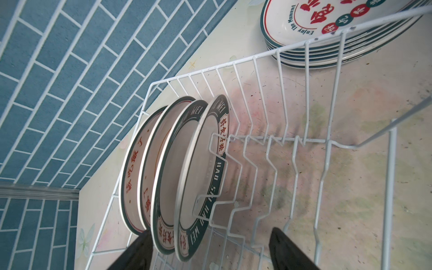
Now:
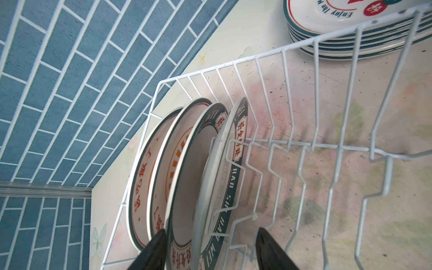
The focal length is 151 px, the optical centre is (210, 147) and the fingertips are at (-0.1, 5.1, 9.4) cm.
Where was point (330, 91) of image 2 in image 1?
[299, 94]
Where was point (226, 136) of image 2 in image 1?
[203, 120]
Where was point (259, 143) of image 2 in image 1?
[241, 140]
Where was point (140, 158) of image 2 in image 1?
[132, 145]
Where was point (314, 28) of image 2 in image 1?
[285, 42]
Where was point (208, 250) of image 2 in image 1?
[192, 230]
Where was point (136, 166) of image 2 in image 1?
[129, 151]
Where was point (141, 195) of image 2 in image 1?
[132, 179]
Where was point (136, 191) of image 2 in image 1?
[127, 175]
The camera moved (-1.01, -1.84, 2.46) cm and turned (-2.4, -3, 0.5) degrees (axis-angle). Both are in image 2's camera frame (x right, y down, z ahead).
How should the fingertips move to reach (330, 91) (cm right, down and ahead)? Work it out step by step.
Same point in image 1: (299, 94)
Lens distortion: small
Corrected for the turn = (299, 94) rotated by (2.4, 3, -0.5) degrees = (311, 84)
Parallax in x = 311 − 330 = -19 px
Pixels from centre = 311 − 210 = 101 px
Depth = (focal length × move right − pixels from centre × move ahead) ÷ parallax = (151 × (-1.01) − 101 × 2.46) ÷ (-19) = (-152.51 − 248.46) ÷ (-19) = -400.97 ÷ (-19) = 21.1 cm
Right of the camera ≈ 16.8 cm
Down from the camera ≈ -7.3 cm
From the fingertips = (right, down, depth) − fingertips = (16.8, -7.3, 21.1) − (-0.1, 5.1, 9.4) = (16.9, -12.4, 11.7) cm
Between the fingers? no
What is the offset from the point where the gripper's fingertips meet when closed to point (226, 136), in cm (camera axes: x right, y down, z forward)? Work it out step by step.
Same point in image 1: (203, 120)
Lens distortion: small, but non-square pixels can throw off triangulation
Estimated depth ≈ 9.7 cm
Right of the camera = (x − centre x) × depth ÷ focal length = (226 − 210) × 9.7 ÷ 151 = 1.0 cm
Down from the camera = (y − centre y) × depth ÷ focal length = (136 − 147) × 9.7 ÷ 151 = -0.7 cm
From the fingertips = (right, down, depth) − fingertips = (1.0, -0.7, 9.7) − (-0.1, 5.1, 9.4) = (1.1, -5.8, 0.3) cm
Between the fingers? no
